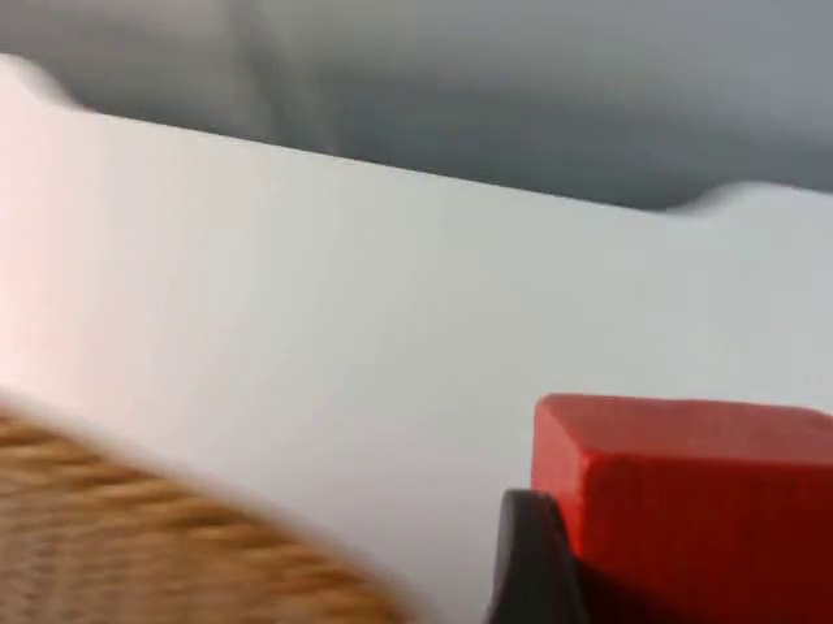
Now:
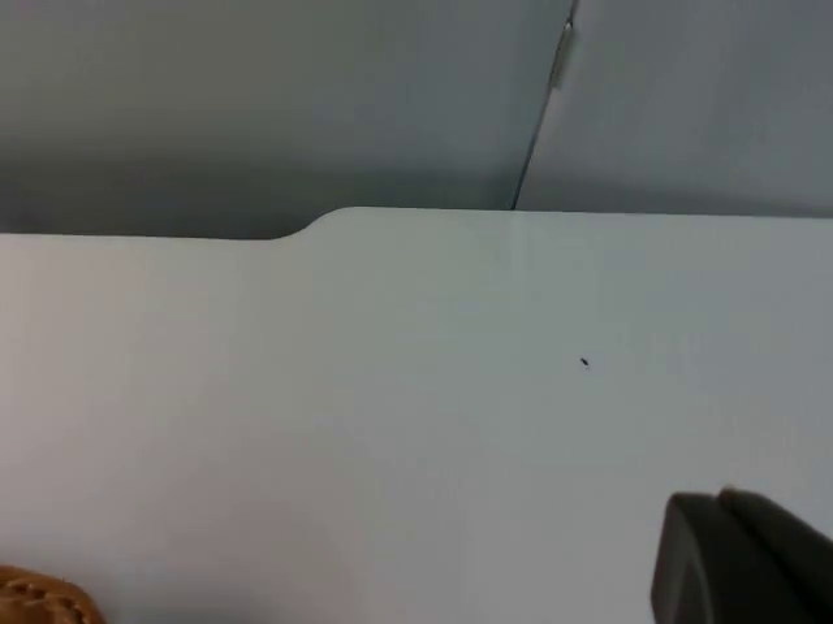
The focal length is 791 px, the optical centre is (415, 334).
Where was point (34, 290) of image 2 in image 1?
[403, 224]
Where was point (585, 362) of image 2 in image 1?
out of view
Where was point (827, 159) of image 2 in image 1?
out of view
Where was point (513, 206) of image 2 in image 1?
out of view
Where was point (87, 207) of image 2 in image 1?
[451, 126]
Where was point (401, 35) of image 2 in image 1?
out of view
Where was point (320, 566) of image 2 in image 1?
out of view
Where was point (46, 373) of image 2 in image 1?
[409, 326]
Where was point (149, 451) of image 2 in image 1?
[516, 446]
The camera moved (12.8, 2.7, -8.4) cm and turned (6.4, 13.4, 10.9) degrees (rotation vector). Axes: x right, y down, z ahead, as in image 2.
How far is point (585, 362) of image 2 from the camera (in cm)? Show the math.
Same point in image 1: out of view, so can't triangulate
Depth by eye: about 51.6 cm
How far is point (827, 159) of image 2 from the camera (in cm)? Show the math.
Same point in image 1: out of view, so can't triangulate
Depth by eye: about 55.8 cm
